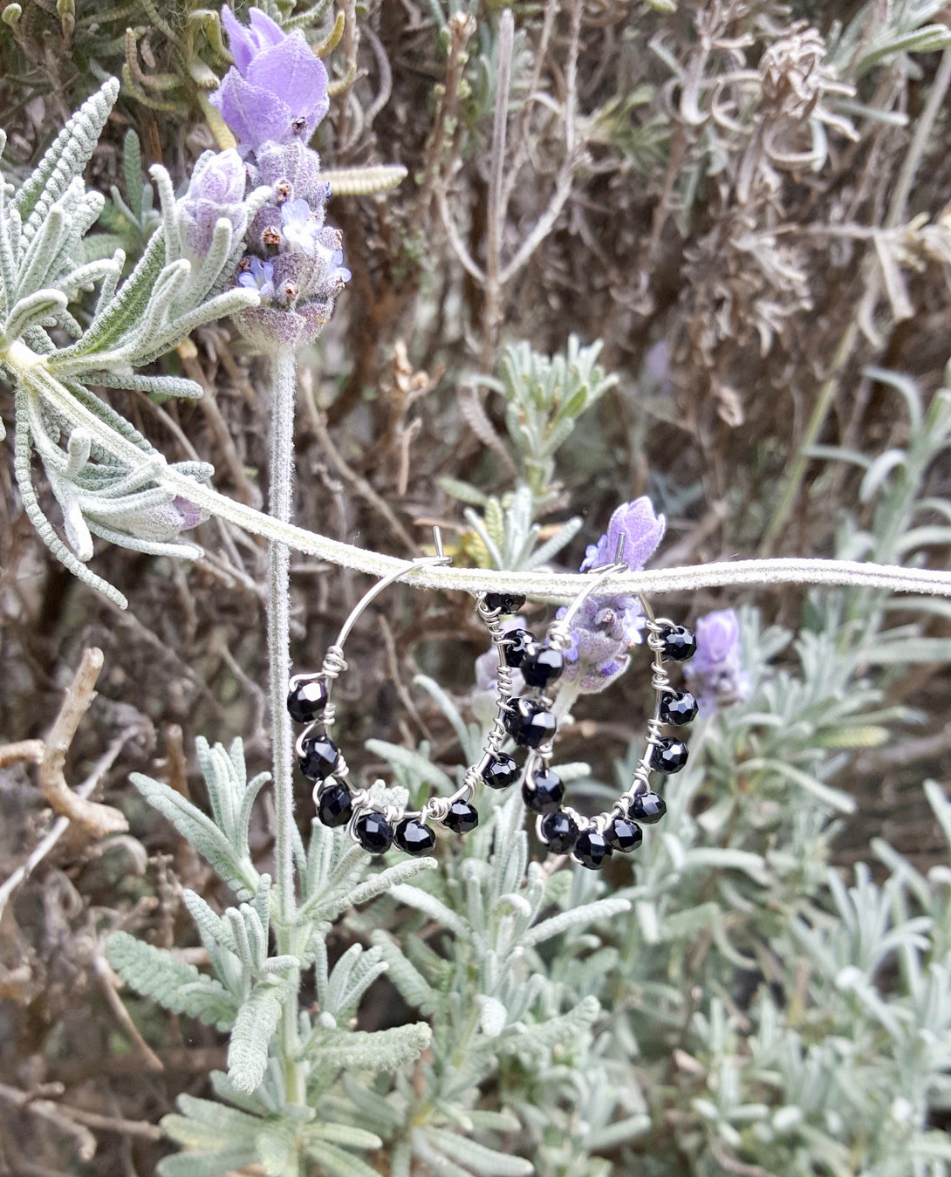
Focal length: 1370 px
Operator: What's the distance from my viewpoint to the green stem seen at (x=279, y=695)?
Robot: 159 millimeters
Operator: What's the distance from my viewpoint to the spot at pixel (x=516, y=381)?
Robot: 218 millimeters
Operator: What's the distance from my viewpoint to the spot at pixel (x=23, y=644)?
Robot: 218 millimeters
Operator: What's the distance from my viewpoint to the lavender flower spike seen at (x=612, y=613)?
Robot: 165 millimeters
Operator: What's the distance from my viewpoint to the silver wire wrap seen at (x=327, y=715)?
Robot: 151 millimeters
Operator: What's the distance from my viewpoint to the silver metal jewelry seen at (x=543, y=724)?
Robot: 146 millimeters
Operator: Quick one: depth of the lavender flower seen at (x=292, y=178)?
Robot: 150 millimeters
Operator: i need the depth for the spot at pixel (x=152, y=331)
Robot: 147 millimeters
